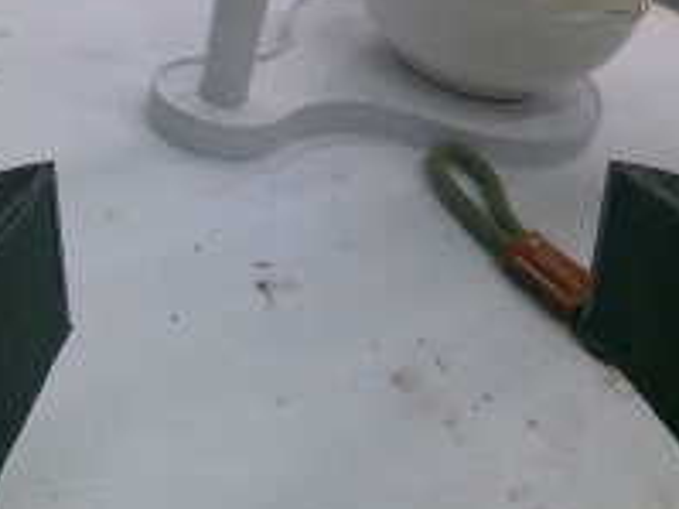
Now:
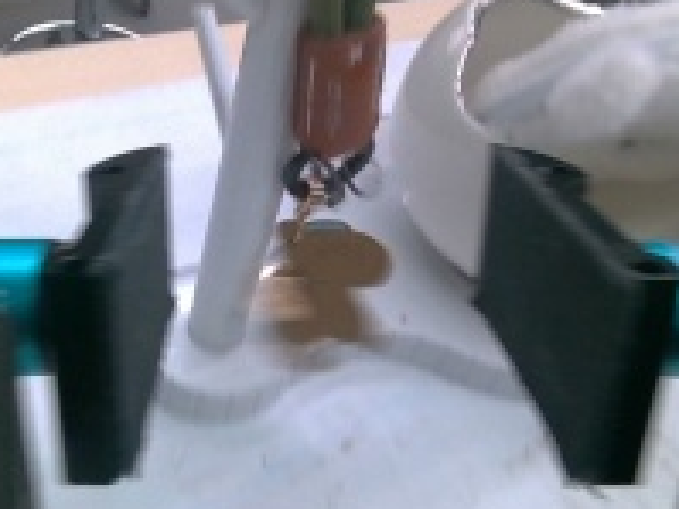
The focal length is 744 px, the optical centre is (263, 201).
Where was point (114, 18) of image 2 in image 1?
hidden
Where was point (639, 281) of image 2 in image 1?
on the gripper
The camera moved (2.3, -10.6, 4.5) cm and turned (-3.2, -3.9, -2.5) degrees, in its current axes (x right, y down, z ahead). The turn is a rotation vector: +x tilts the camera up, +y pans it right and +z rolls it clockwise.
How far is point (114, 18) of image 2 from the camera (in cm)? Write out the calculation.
Match in image 1: hidden, so can't triangulate
Depth ≈ 173.5 cm
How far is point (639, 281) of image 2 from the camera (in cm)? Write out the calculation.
Match in image 1: it moves with the camera, so can't triangulate
Depth ≈ 7.5 cm
